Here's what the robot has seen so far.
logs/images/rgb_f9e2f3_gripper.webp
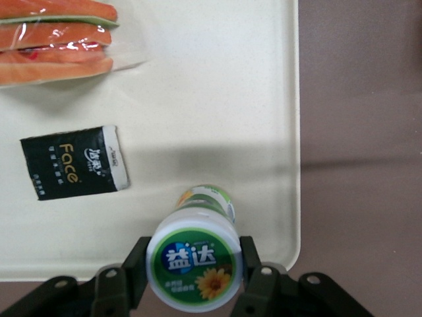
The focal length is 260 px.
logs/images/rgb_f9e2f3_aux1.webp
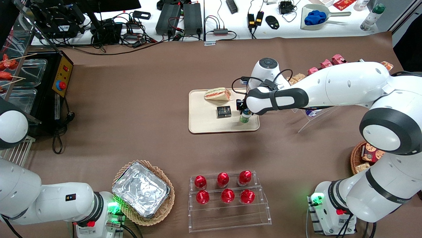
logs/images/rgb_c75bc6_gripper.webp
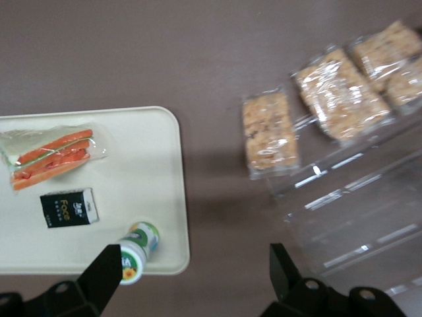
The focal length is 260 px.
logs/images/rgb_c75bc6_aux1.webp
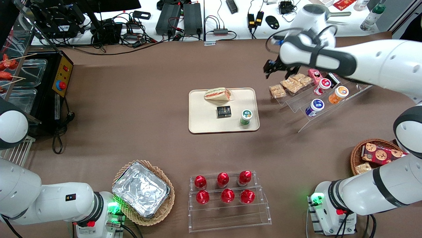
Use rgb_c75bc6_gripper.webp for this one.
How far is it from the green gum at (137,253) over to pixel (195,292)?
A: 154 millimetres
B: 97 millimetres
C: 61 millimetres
A
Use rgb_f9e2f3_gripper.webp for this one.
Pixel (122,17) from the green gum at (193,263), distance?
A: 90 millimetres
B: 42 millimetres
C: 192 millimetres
C
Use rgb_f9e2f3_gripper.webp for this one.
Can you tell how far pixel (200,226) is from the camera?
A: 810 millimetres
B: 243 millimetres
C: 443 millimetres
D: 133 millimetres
D
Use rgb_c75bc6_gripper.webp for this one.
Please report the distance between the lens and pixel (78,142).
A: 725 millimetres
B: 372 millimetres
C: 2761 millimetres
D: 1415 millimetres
B
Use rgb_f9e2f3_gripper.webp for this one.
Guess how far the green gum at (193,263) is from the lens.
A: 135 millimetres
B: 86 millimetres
A
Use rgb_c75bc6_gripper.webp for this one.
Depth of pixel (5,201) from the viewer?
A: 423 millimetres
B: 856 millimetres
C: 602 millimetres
A
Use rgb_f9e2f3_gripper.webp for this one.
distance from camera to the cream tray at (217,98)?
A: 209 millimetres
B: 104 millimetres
A
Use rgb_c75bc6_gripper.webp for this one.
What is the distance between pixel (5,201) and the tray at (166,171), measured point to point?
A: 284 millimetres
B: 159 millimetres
A
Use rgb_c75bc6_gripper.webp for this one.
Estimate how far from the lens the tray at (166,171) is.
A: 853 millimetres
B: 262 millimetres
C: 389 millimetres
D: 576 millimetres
C
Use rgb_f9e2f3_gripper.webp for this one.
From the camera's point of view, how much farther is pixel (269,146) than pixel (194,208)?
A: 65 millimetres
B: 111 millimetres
A
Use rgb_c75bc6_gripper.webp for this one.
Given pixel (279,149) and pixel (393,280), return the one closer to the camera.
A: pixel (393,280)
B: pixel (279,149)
B
